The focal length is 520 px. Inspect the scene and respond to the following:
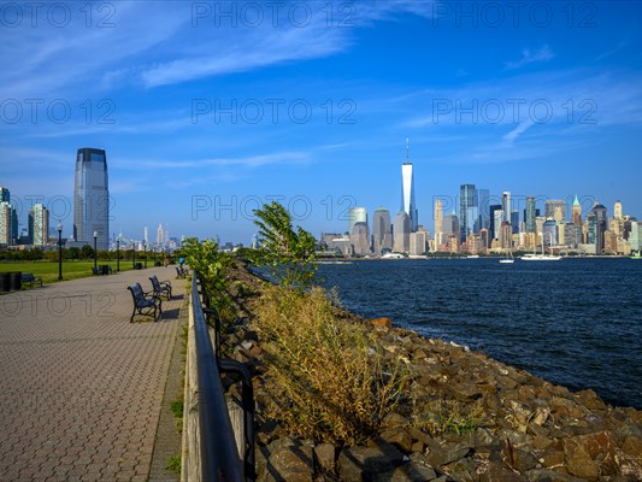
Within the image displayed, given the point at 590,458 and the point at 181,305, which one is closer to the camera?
the point at 590,458

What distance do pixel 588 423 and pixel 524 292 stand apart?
112 feet

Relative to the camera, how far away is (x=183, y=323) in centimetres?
1237

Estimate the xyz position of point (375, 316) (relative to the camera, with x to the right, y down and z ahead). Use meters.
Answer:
(2.55, 3.56, 24.78)

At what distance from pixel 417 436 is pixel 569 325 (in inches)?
751

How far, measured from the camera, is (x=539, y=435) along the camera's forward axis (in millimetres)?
6877

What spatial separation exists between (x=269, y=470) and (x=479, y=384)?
5438mm

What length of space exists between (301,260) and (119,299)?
9967mm

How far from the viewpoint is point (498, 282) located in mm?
51582

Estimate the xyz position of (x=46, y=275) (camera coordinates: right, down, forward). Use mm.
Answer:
(-18427, 2309, 34694)

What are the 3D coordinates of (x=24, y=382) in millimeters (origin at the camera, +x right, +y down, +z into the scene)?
(-4331, 2069, 7550)

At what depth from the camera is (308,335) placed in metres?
7.09

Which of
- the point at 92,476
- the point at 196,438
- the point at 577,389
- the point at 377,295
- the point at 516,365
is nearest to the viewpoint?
the point at 196,438

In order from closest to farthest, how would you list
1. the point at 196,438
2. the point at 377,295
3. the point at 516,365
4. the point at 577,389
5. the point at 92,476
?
the point at 196,438, the point at 92,476, the point at 577,389, the point at 516,365, the point at 377,295

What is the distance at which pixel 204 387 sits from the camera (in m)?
1.76

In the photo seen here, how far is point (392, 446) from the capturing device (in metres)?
5.45

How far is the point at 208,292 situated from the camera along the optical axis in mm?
12661

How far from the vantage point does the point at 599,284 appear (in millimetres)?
50252

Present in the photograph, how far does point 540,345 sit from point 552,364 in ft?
10.2

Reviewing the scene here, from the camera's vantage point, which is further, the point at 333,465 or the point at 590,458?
the point at 590,458

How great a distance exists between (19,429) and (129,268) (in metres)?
46.7

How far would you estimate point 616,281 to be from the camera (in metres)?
57.5
